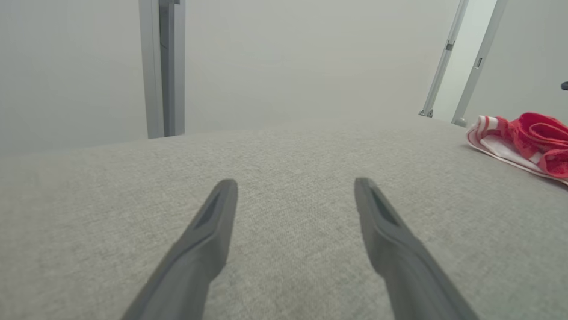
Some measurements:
If I'm looking through this camera, how far away is pixel column 65, row 97? Give it in inches. Answer in a sentence. The z-distance from the camera to pixel column 65, row 97 is 17.0 in.
Straight-line distance, the blank white wall at column 307, row 26 to the upright metal post at column 166, row 37? Give it in inches. Answer in a sentence. Between the blank white wall at column 307, row 26 and the upright metal post at column 166, row 37, the distance is 11.8 in.
For pixel column 49, row 196 and the blank white wall at column 307, row 26, which is farther from the camera? Answer in a sentence. Out of pixel column 49, row 196 and the blank white wall at column 307, row 26, the one further from the camera is the blank white wall at column 307, row 26.
What's the camera depth reading for the upright metal post at column 166, row 37? Give it in inches. Answer in a sentence. The upright metal post at column 166, row 37 is at a depth of 19.4 in.
For this image, determine the depth of pixel column 68, row 124. Give it in inches. Answer in a sentence. Seen from the camera, pixel column 68, row 124 lies at a depth of 17.6 in.
